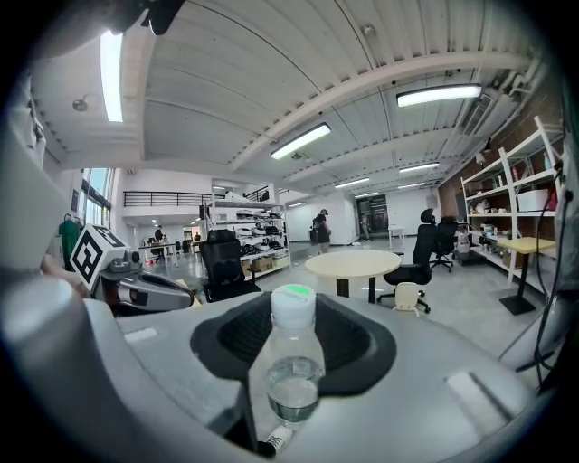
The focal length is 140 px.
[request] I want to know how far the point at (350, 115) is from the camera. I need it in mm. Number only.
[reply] 1691
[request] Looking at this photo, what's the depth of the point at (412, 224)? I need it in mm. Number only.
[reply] 4810
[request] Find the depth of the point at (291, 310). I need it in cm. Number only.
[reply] 8.4
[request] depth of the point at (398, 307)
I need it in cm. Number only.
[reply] 82.8
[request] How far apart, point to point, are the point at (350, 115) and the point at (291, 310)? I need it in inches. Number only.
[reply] 102.5
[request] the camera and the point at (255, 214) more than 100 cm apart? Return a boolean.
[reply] true
